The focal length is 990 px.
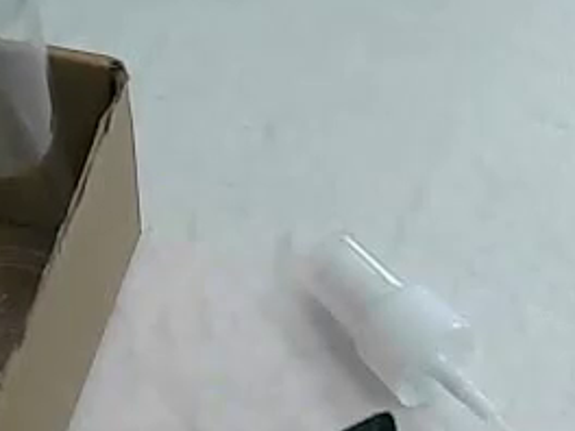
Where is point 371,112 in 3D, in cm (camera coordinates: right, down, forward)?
(2.4, -3.0, 28.6)

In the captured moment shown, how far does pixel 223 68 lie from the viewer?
0.967 feet

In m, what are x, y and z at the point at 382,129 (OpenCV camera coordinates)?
(0.027, -0.024, 0.281)

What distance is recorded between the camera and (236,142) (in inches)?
10.82

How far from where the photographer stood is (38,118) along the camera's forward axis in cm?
18.8

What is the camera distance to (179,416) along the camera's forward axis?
217mm

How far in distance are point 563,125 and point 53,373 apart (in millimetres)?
166

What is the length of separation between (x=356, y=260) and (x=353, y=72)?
0.082 meters

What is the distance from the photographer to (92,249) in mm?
207

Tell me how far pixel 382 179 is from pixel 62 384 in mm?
106

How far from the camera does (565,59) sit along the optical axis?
12.08 inches

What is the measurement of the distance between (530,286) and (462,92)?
7.4cm

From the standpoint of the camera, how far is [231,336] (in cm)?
23.2

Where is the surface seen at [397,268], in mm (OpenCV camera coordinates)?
(27, 13, 248)

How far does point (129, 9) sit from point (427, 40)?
90mm

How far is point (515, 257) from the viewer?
25.2cm

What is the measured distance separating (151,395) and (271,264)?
0.046 metres

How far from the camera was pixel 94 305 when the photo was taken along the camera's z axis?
0.712 ft
